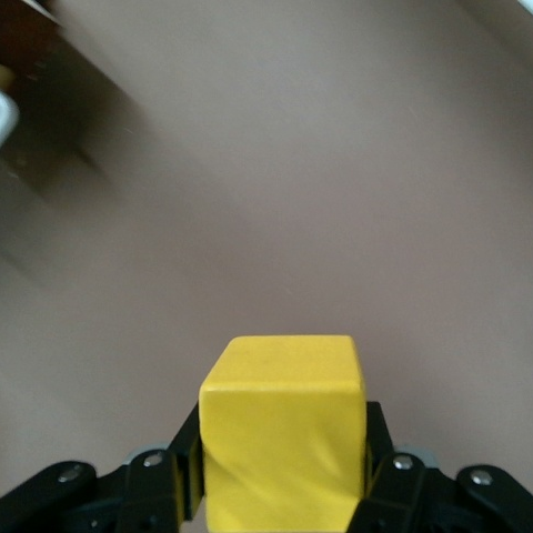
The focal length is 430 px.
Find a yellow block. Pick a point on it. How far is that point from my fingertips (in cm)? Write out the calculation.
Where the fingertips would meet: at (292, 424), depth ≈ 16.4 cm
Yellow block: at (281, 399), depth ≈ 13.4 cm
Forward = object depth - fingertip depth = 13.4 - 16.4 = -3.0 cm
Right of the fingertips ≈ -0.1 cm
Down from the fingertips ≈ -1.9 cm
Total distance = sqrt(forward^2 + right^2 + down^2) = sqrt((-3.0)^2 + (-0.1)^2 + (-1.9)^2) = 3.6 cm
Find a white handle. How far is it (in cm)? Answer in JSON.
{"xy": [2, 116], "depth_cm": 38.8}
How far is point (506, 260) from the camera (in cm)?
48.8
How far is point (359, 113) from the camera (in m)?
0.490
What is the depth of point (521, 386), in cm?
50.0
